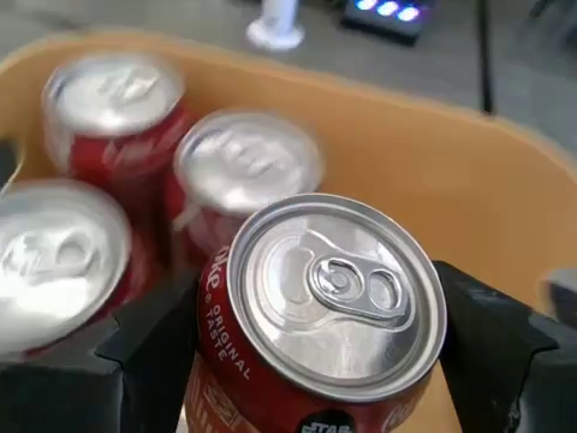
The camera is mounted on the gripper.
Query: Would you say the surface at (495, 42) is behind the surface at (237, 336), depth-wise, from the camera's view?
A: No
B: Yes
Result: B
Query: Based on this photo, what's the distance between the surface at (495, 42) and the upright red can at (319, 319)?
A: 163.7 cm
B: 298.6 cm
Result: B
Query: Distance, the surface at (349, 384) to the surface at (572, 75)?
A: 301.9 cm
B: 104.1 cm
C: 177.3 cm
D: 61.1 cm
Result: A
